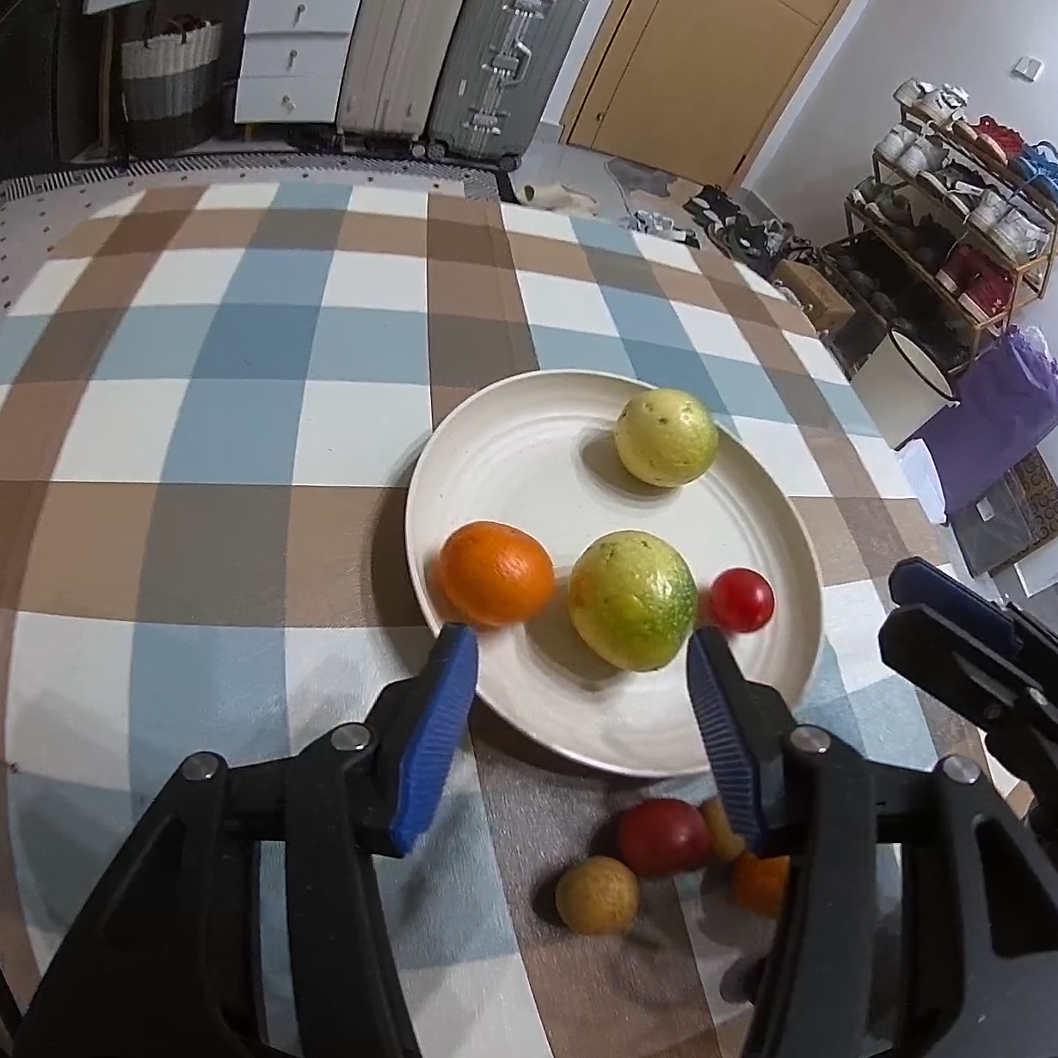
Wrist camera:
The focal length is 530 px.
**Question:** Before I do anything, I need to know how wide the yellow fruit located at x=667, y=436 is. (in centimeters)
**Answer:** 5.0cm.

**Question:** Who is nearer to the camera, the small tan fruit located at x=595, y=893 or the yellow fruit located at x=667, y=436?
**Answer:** The small tan fruit.

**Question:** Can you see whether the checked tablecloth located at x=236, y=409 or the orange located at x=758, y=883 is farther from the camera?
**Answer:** The checked tablecloth.

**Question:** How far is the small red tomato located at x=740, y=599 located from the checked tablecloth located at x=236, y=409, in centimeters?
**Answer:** 25.1cm.

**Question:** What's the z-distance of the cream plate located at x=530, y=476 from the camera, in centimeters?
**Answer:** 24.7cm.

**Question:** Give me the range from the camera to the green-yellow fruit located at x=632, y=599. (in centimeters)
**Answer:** 17.8cm.

